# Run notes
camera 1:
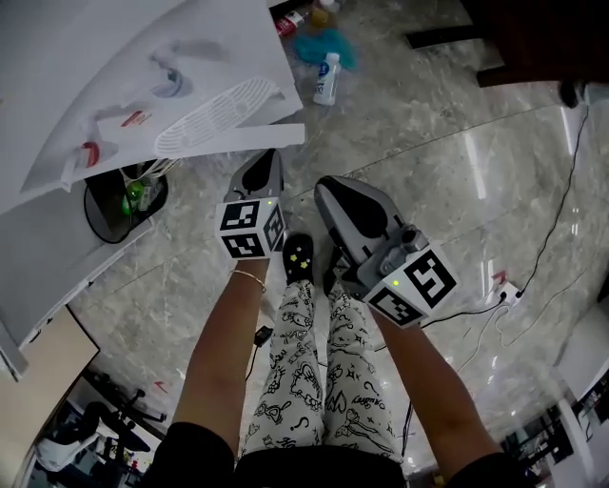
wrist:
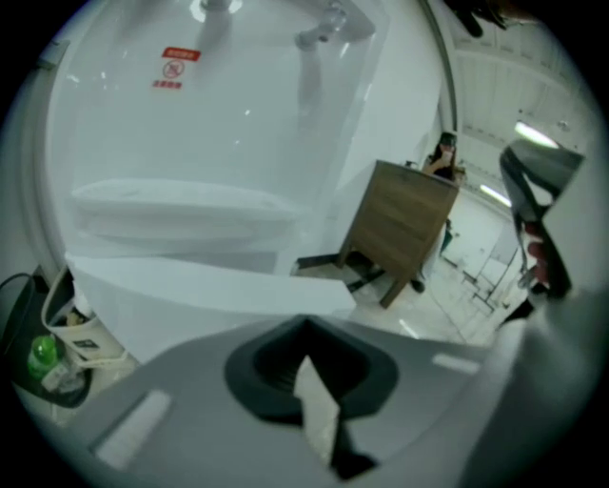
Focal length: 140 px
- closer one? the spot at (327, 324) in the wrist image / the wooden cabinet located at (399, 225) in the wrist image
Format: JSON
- {"result": "spot at (327, 324) in the wrist image"}
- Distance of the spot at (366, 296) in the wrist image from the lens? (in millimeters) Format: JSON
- {"result_mm": 780}
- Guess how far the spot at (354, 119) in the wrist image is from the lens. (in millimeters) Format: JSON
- {"result_mm": 138}
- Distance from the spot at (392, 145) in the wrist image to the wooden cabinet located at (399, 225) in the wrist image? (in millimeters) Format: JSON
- {"result_mm": 537}
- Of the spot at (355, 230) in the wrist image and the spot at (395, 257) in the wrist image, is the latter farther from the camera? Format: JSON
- {"result": false}
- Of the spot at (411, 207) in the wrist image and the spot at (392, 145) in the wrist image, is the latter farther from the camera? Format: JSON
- {"result": true}
